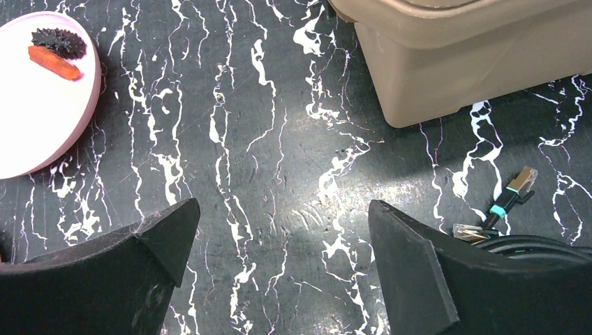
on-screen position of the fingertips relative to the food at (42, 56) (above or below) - Below.
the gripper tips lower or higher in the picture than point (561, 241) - Higher.
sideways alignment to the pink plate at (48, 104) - Left by 27.9 centimeters.
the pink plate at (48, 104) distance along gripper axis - 20.5 centimeters.
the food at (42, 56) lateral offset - Left by 27.0 centimeters.
